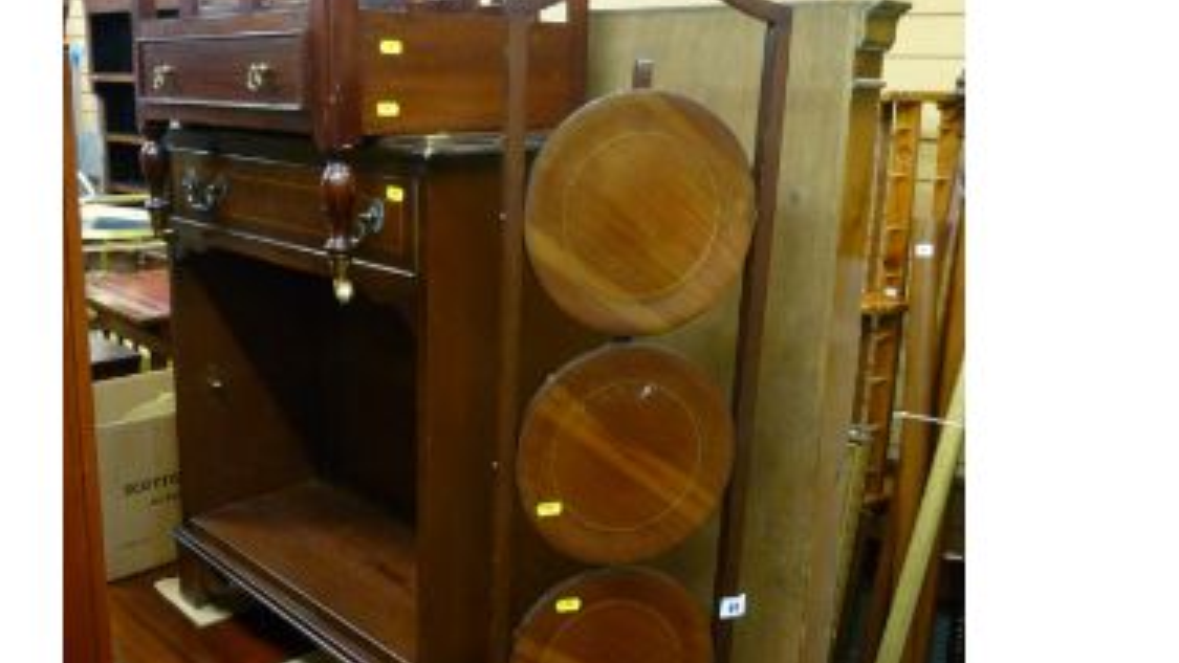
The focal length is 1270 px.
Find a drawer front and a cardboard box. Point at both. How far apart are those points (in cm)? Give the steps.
Drawer front: at (293, 205), depth ≈ 138.8 cm
Cardboard box: at (136, 472), depth ≈ 182.9 cm
Gap across the image ≈ 47.1 cm
Depth gap = 182.9 - 138.8 = 44.1 cm
Total distance = sqrt(gap across the image^2 + depth gap^2) = sqrt(47.1^2 + 44.1^2) = 64.5 cm
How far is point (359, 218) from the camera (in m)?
1.284
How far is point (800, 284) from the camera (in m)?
1.384
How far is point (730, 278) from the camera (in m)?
1.234
